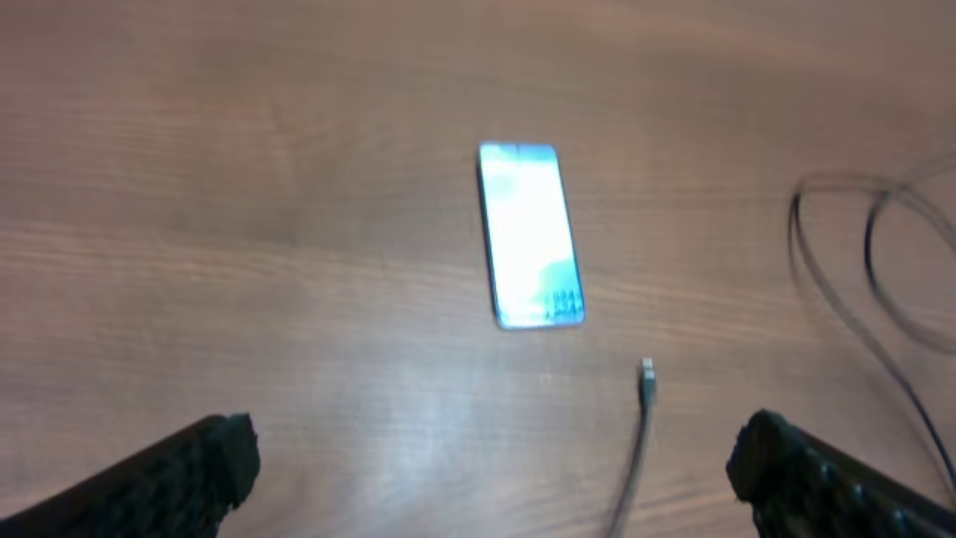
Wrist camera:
| gripper opening for the phone | 7.4 centimetres. |
| the phone range from camera | 40.0 centimetres. |
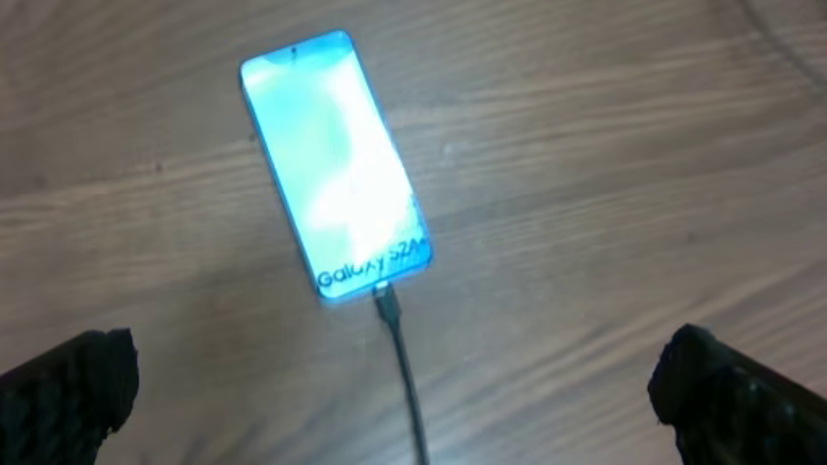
| the phone range from camera | 32.1 centimetres. |
